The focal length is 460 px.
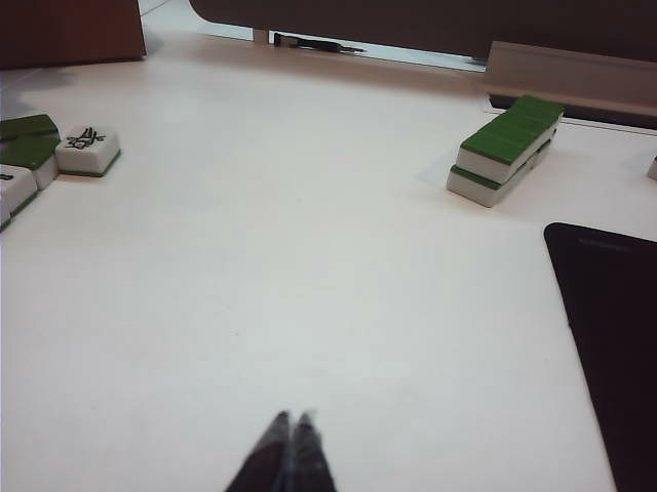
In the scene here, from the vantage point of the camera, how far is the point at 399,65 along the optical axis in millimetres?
673

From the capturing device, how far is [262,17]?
65.8 centimetres

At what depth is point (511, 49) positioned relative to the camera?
615 millimetres

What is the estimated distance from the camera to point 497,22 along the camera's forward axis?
62.8 centimetres

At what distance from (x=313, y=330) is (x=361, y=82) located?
427 millimetres

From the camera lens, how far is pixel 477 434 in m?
0.227

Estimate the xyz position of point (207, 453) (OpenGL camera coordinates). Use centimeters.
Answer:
(-5.7, -9.1, -20.7)

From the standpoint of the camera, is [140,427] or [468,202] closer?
[140,427]

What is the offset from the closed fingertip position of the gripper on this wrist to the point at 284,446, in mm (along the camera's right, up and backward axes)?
(-15, -53, -117)

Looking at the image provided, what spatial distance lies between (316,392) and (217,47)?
0.570 meters

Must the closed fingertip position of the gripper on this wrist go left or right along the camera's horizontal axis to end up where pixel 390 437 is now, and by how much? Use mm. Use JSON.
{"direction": "right", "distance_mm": 34}

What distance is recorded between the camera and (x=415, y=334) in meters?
0.273

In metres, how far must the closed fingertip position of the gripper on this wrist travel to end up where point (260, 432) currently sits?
0.134

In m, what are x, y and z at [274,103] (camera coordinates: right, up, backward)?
(-0.070, 0.162, -0.523)

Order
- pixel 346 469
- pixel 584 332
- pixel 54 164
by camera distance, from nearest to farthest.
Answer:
pixel 346 469, pixel 584 332, pixel 54 164

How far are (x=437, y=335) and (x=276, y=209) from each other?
15.9 centimetres

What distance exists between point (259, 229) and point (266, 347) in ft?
0.359

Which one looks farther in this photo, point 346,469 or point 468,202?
point 468,202

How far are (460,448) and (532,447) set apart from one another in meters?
0.036

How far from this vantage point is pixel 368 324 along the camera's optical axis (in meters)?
0.276

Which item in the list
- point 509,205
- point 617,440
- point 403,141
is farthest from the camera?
point 403,141

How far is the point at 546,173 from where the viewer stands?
45.4 centimetres

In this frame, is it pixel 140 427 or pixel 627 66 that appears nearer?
pixel 140 427

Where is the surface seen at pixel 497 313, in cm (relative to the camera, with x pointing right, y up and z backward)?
(10.1, -4.2, -29.5)

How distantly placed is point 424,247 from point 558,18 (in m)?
0.468

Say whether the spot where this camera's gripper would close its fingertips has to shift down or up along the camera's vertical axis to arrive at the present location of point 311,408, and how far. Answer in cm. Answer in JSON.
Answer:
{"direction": "down", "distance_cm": 4.1}

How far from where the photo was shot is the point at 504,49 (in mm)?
616
